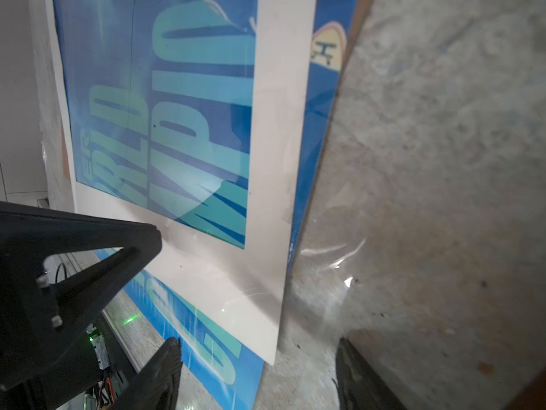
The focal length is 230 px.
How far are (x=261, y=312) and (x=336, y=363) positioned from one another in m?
0.043

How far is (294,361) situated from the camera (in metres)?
0.110

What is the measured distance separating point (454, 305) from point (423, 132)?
0.051 m

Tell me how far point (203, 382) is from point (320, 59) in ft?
0.646

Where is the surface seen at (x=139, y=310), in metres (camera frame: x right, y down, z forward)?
(-0.135, 0.099, 0.216)

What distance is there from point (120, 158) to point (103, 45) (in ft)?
0.258

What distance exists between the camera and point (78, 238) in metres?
0.109

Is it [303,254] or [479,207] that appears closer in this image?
[479,207]

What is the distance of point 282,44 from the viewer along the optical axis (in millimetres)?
92

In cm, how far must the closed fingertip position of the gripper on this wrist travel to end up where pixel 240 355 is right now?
5.0

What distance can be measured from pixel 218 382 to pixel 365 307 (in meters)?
0.120

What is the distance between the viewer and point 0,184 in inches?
14.60

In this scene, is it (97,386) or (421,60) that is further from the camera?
(97,386)

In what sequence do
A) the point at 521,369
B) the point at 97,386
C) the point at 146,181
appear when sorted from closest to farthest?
the point at 521,369
the point at 146,181
the point at 97,386

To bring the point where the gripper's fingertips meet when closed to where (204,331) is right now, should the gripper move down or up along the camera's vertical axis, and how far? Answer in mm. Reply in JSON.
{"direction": "down", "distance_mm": 23}

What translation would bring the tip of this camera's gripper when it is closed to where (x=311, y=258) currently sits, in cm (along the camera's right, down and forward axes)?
(2.2, -3.5, 0.8)

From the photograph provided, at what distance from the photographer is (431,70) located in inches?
2.75

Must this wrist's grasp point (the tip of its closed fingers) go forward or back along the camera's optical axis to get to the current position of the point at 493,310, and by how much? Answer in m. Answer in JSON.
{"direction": "back", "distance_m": 0.023}

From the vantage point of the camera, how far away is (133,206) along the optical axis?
18.3 cm

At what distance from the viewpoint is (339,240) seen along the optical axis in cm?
9.0

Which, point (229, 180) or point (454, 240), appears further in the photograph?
point (229, 180)

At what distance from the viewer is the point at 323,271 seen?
96 mm

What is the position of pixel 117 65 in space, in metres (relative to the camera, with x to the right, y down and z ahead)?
(-0.115, -0.095, 0.169)

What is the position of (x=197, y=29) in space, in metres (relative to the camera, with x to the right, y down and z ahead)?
(-0.038, -0.081, 0.117)

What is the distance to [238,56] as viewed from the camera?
0.105 meters

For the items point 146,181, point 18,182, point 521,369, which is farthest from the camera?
point 18,182

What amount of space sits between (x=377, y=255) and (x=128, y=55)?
0.192 metres
